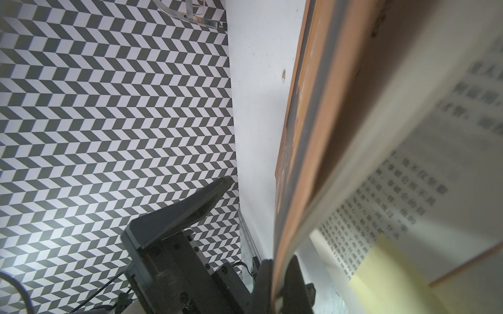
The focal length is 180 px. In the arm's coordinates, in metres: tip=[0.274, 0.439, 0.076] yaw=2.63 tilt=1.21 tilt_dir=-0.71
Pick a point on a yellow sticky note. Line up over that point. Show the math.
Yellow sticky note: at (386, 266)
Going straight down, the gripper lands at: (354, 233)
Offset right in the image ≈ 0.024 m
Offset up in the image ≈ -0.002 m
Image right, in the arm's axes = (cos(yaw), sin(yaw)) = (cos(2.63), sin(2.63)) = (-0.872, 0.490)
Image up, in the arm's axes = (-sin(yaw), cos(yaw)) = (-0.490, -0.872)
Move = offset right * image right + offset up * image up = 0.024 * (-0.872, 0.490) + (-0.002) * (-0.490, -0.872) = (-0.020, 0.014) m
Goal = tip + move = (0.274, 0.439) + (-0.020, 0.014) = (0.254, 0.453) m
Distance to move = sqrt((-0.020)^2 + 0.014^2) = 0.024 m
Already lined up (within 0.02 m)? 0.024 >= 0.02, so no
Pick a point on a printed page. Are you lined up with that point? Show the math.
Printed page: at (408, 190)
Going straight down, the gripper lands at: (354, 233)
Offset right in the image ≈ 0.024 m
Offset up in the image ≈ 0.040 m
Image right, in the arm's axes = (cos(yaw), sin(yaw)) = (cos(2.63), sin(2.63)) = (-0.872, 0.490)
Image up, in the arm's axes = (-sin(yaw), cos(yaw)) = (-0.490, -0.872)
Move = offset right * image right + offset up * image up = 0.024 * (-0.872, 0.490) + 0.040 * (-0.490, -0.872) = (-0.041, -0.023) m
Goal = tip + move = (0.274, 0.439) + (-0.041, -0.023) = (0.233, 0.416) m
Distance to move = sqrt((-0.041)^2 + (-0.023)^2) = 0.047 m
Lined up (within 0.02 m)? 0.047 >= 0.02, so no
